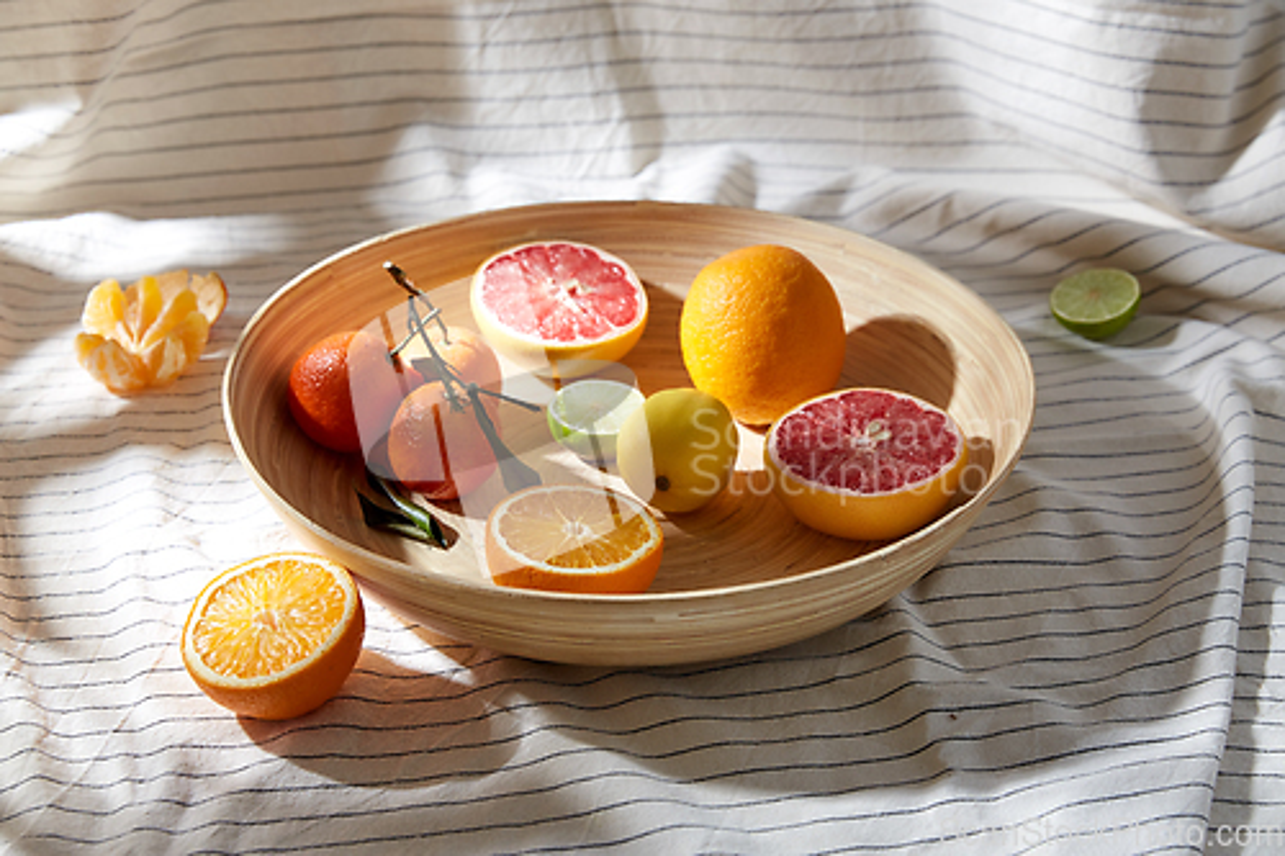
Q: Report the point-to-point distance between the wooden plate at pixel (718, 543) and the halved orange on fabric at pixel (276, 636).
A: 20.4 cm
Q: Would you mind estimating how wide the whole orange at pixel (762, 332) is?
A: 7.5 cm
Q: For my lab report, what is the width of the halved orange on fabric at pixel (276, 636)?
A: 7.5 cm
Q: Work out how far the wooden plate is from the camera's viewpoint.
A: 71.7 cm
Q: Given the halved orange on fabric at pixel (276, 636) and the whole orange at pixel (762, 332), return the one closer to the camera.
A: The halved orange on fabric
